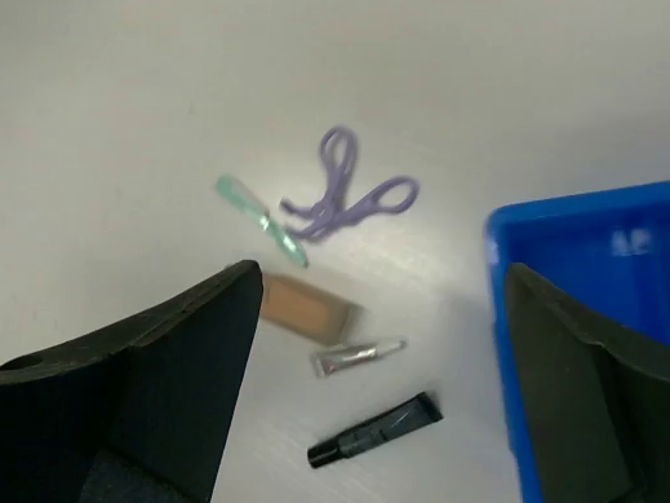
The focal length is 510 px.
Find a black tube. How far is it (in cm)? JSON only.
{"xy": [373, 429], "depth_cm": 34.5}
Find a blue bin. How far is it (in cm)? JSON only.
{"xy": [660, 288], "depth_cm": 33.2}
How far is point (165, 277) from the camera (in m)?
0.42
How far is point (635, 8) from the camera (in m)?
0.37
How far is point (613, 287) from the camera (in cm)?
33.9
